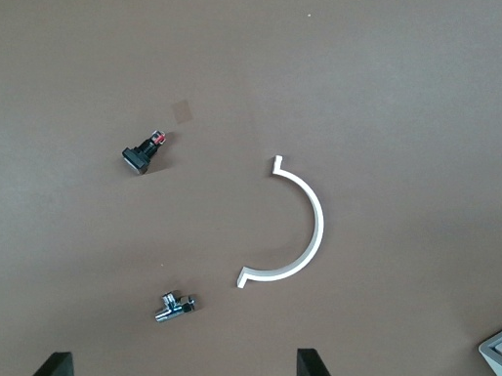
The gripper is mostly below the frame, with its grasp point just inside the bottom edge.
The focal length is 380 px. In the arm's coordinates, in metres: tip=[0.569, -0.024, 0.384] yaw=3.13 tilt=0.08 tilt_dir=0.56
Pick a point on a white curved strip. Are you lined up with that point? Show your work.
White curved strip: pixel (248, 274)
Spot straight below the gripper: (223, 223)
Offset right in the picture ≈ 0.036 m
Offset up in the picture ≈ -0.073 m
Picture right, in the arm's axes = (cos(yaw), sin(yaw)) = (cos(3.13), sin(3.13)) = (-1.000, 0.012)
Picture up, in the arm's axes = (-sin(yaw), cos(yaw)) = (-0.012, -1.000)
Move = offset right * picture right + offset up * picture up = 0.036 * (-1.000, 0.012) + (-0.073) * (-0.012, -1.000) = (-0.035, 0.073) m
Goal = tip + move = (0.569, -0.024) + (-0.035, 0.073) = (0.534, 0.049) m
Distance to move = sqrt((-0.035)^2 + 0.073^2) = 0.081 m
Lined up (within 0.02 m)? 0.081 >= 0.02, so no
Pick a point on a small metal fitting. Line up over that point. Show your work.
Small metal fitting: pixel (176, 307)
Spot straight below the gripper: (223, 223)
Offset right in the picture ≈ -0.069 m
Offset up in the picture ≈ -0.119 m
Picture right, in the arm's axes = (cos(yaw), sin(yaw)) = (cos(3.13), sin(3.13)) = (-1.000, 0.012)
Picture up, in the arm's axes = (-sin(yaw), cos(yaw)) = (-0.012, -1.000)
Move = offset right * picture right + offset up * picture up = -0.069 * (-1.000, 0.012) + (-0.119) * (-0.012, -1.000) = (0.070, 0.118) m
Goal = tip + move = (0.569, -0.024) + (0.070, 0.118) = (0.639, 0.094) m
Distance to move = sqrt(0.070^2 + 0.118^2) = 0.137 m
Lined up before moving (within 0.02 m)? 0.137 >= 0.02, so no
